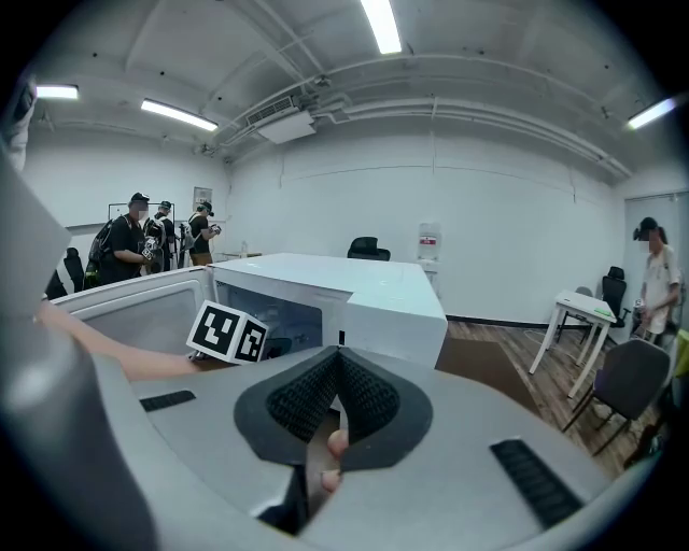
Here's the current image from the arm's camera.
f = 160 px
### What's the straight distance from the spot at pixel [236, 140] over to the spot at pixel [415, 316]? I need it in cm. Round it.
~412 cm.

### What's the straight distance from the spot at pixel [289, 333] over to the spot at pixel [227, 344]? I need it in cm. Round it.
~25 cm.

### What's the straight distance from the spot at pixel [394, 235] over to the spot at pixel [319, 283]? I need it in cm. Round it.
~221 cm.

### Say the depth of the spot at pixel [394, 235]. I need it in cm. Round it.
~222 cm.

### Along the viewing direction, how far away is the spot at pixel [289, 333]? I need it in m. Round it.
~0.39 m.

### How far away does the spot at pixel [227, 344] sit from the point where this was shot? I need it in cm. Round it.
~16 cm.

